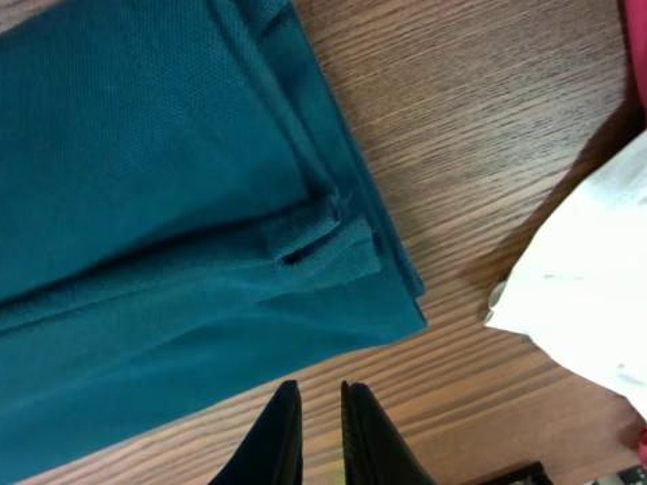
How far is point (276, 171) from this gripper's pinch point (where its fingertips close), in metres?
0.088

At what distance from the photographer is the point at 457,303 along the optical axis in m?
0.215

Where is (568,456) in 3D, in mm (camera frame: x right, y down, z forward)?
(177, 154, 310)

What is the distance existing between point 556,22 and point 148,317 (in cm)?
18.9

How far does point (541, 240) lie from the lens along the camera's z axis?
0.625 feet

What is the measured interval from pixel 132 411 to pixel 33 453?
0.198 ft

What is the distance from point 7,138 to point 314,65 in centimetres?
9.8

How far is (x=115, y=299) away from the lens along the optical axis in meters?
0.173

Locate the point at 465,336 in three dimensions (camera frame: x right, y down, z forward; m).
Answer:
(0.075, 0.049, 0.228)

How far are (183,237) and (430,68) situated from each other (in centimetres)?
10.9

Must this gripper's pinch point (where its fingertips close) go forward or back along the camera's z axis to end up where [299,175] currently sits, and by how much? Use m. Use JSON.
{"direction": "forward", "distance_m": 0.063}

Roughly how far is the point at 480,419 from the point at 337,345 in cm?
12.8

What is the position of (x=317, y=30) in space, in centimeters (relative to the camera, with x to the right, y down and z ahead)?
(-0.2, -6.9, 14.2)

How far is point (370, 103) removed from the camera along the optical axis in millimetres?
157

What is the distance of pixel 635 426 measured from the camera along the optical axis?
300mm

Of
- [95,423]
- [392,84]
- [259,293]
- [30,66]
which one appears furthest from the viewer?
[95,423]

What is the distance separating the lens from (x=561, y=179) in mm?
185

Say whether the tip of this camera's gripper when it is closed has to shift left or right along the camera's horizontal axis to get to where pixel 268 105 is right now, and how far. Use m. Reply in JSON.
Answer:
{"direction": "left", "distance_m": 0.019}

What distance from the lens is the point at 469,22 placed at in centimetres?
14.6

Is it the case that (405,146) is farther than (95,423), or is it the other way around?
(95,423)

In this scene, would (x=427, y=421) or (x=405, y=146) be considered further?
(x=427, y=421)

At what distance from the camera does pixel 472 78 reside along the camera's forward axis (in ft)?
0.515

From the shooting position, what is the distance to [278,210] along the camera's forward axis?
165 millimetres

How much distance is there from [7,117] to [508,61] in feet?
0.545

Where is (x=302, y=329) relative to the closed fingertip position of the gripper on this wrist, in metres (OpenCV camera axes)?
(-0.011, 0.005, 0.104)

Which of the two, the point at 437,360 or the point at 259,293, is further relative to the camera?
the point at 437,360

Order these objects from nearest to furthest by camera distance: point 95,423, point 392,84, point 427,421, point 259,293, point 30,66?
point 30,66 → point 392,84 → point 259,293 → point 95,423 → point 427,421
